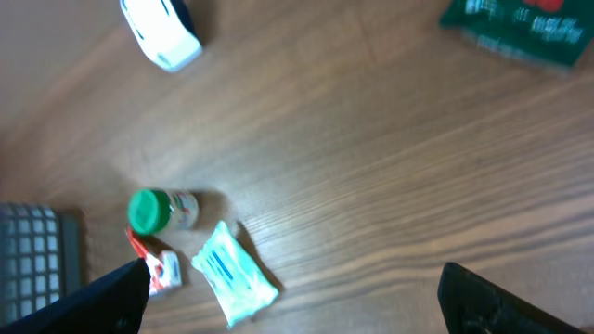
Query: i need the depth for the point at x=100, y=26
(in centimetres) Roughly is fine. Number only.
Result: 69
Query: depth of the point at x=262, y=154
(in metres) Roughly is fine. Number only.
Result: 0.46
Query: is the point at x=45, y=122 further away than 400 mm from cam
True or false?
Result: True
